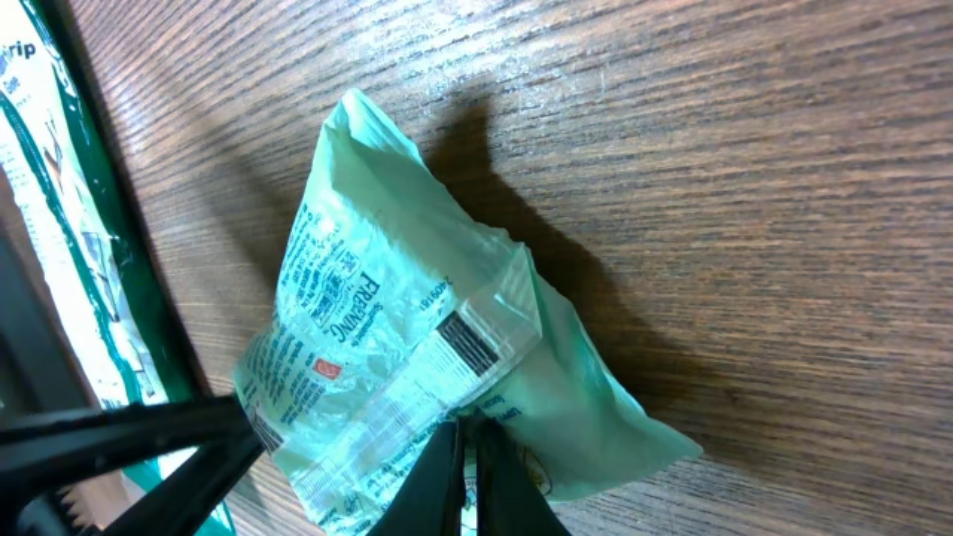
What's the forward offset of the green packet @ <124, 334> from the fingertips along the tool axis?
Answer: I'd say 10.5 centimetres.
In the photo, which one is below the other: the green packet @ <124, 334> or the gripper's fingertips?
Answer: The gripper's fingertips appear below the green packet @ <124, 334> in the photo.
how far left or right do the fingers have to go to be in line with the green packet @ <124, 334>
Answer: From here, 15.2 centimetres to the left.
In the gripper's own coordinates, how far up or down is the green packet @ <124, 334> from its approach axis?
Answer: The gripper should go 4.2 centimetres down.
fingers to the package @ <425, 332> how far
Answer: The package @ <425, 332> is 2.6 centimetres away.
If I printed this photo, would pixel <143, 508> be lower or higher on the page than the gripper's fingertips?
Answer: Pixel <143, 508> is lower in the photo.
